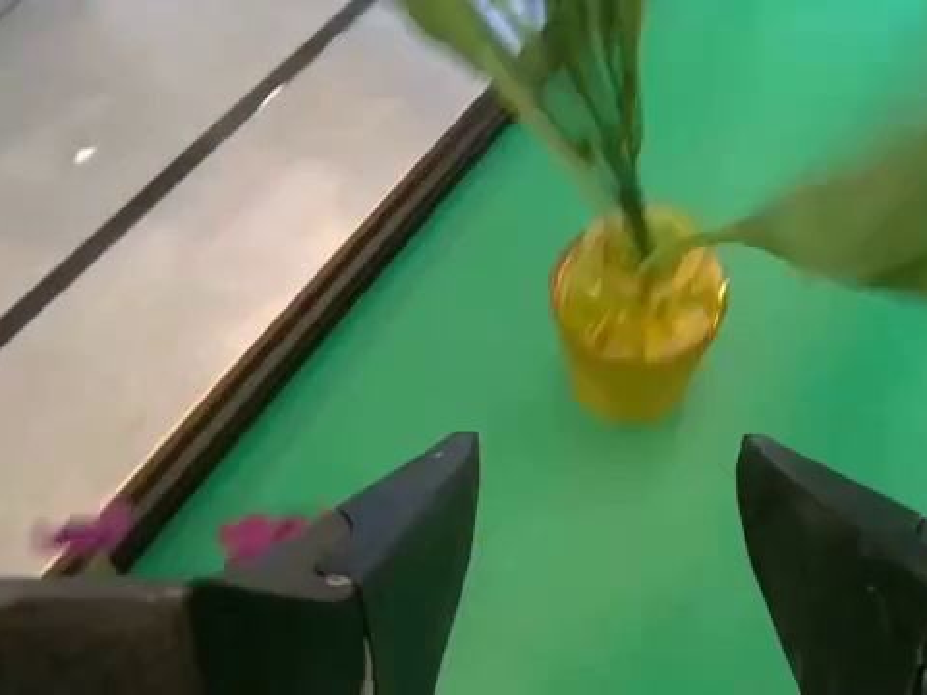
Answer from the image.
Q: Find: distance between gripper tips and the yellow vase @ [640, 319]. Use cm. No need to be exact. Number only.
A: 14
